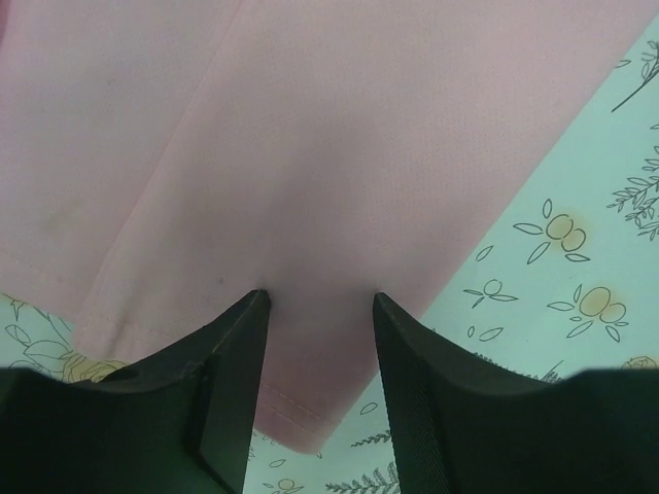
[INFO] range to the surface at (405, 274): 0.15 metres.
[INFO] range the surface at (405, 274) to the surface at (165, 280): 0.09 metres.
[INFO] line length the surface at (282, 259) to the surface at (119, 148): 0.07 metres.
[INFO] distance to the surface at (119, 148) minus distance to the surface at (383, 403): -0.03 metres.
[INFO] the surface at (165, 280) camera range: 0.15 metres.
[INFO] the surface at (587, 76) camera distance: 0.12 metres.
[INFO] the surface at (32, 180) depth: 0.13 metres.
